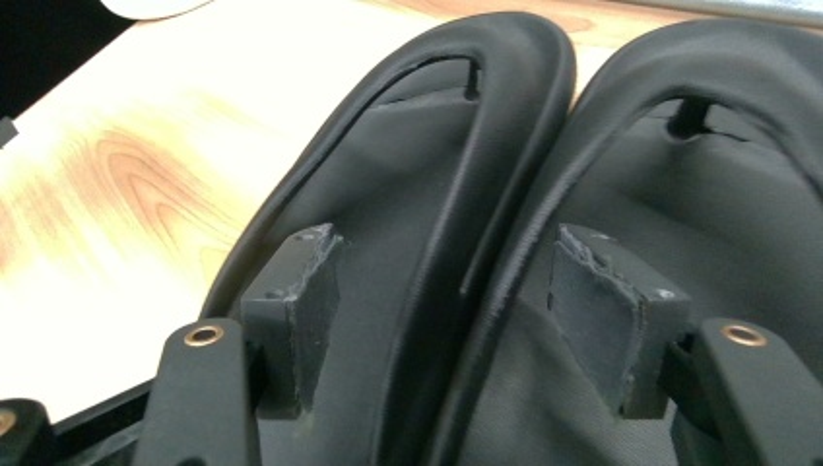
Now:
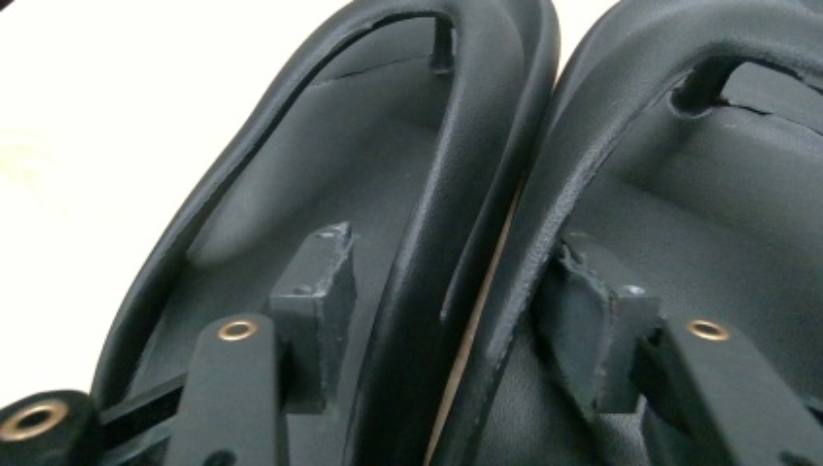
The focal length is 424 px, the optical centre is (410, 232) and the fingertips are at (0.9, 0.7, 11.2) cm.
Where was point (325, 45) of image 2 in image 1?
[380, 80]
